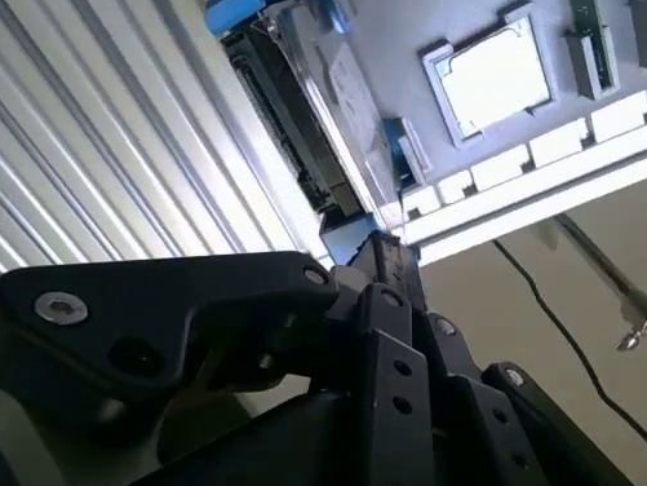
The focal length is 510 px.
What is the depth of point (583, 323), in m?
1.42
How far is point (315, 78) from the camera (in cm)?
16.2
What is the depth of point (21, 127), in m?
0.31
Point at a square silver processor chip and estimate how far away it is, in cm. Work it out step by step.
Pixel: (487, 82)
Opposite edges: (438, 101), (539, 56)
Apparent size = √((539 - 438)² + (101 - 56)²) = 111 px
Physical size ≈ 6.0 cm
Depth = focal length × physical size / apparent size = 510 × 6.0 / 111 = 27.6 cm
